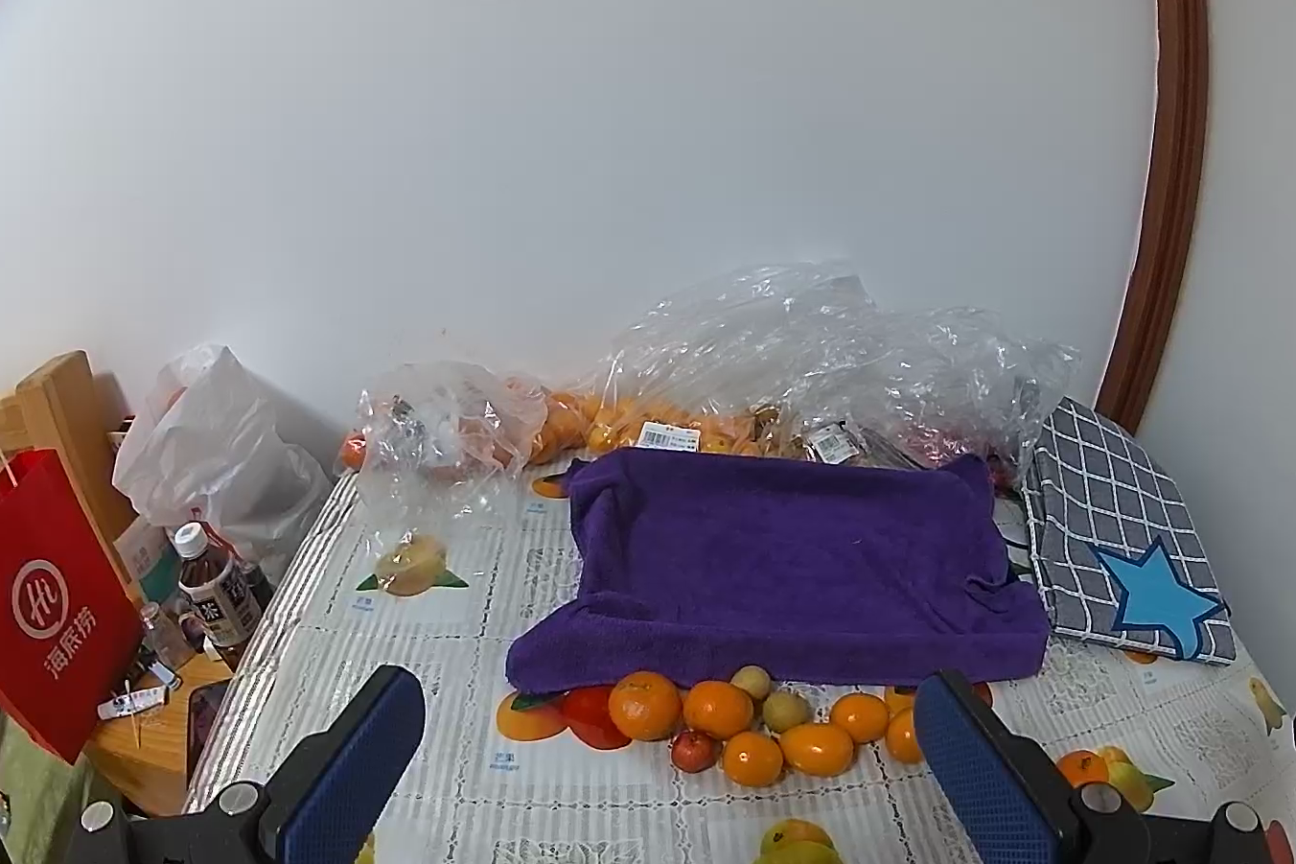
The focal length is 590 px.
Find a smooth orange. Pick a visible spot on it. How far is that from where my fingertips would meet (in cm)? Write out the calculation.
Where the fingertips would meet: at (669, 657), depth: about 13.1 cm
Smooth orange: at (719, 710), depth: about 31.4 cm
Forward = object depth - fingertip depth = 31.4 - 13.1 = 18.3 cm
Right of the fingertips: about 2.7 cm
Down from the fingertips: about 8.0 cm
Distance = sqrt(forward^2 + right^2 + down^2) = sqrt(18.3^2 + 2.7^2 + 8.0^2) = 20.2 cm
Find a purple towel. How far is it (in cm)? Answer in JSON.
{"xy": [810, 572], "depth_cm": 45.0}
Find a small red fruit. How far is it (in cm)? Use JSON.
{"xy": [692, 749], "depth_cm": 30.6}
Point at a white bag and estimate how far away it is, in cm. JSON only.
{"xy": [208, 455], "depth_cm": 45.1}
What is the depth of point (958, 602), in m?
0.422
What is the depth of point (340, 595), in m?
0.395
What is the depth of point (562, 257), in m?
0.559
